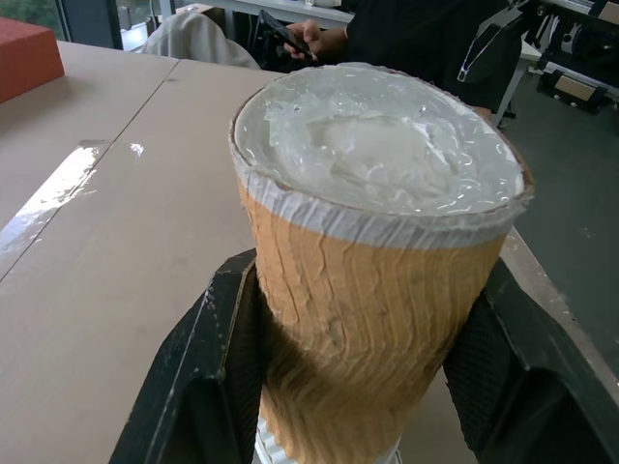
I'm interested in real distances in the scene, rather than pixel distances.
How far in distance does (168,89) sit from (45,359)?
0.370m

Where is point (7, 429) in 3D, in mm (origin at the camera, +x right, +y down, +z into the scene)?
(-131, 85, 162)

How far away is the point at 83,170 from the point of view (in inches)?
12.42

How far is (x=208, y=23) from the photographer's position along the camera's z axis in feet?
2.915

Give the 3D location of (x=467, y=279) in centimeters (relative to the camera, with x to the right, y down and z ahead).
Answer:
(2.5, 0.8, 6.1)

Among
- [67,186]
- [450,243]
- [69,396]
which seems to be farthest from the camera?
[67,186]

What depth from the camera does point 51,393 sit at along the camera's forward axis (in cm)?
17.6

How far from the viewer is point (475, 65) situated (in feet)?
0.636

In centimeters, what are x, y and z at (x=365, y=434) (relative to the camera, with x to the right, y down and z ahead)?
(1.2, 4.3, 8.0)

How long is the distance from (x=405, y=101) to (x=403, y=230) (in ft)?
0.125

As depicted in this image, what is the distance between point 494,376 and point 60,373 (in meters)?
0.201

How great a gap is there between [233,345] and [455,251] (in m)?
0.037

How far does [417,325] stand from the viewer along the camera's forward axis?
0.202 feet

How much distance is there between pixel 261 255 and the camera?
0.067 metres

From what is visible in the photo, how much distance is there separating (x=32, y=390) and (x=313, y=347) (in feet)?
0.590

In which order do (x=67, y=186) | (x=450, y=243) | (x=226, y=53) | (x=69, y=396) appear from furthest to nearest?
(x=226, y=53) > (x=67, y=186) > (x=69, y=396) > (x=450, y=243)

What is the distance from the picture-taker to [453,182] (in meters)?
0.063

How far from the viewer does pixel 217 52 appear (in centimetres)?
88.1

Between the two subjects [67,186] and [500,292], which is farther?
[67,186]

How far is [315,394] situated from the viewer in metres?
0.073

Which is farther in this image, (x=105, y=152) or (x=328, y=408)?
(x=105, y=152)
